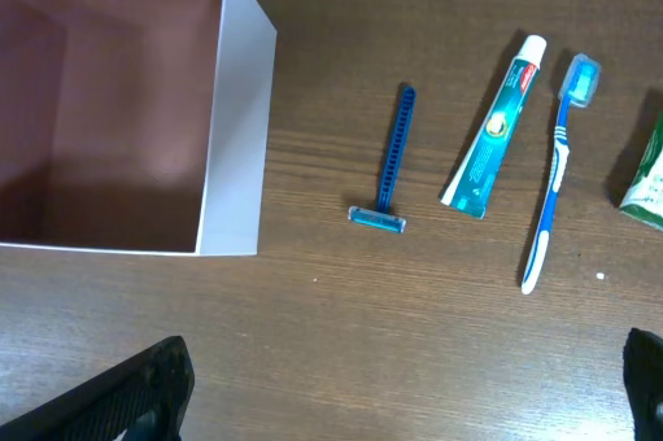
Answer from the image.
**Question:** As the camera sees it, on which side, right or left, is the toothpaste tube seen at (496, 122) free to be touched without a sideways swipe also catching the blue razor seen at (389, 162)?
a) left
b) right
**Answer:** b

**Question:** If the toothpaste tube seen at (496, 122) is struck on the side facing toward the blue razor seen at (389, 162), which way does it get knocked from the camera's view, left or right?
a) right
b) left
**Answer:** a

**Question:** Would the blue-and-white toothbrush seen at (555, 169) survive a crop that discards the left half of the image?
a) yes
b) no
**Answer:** a

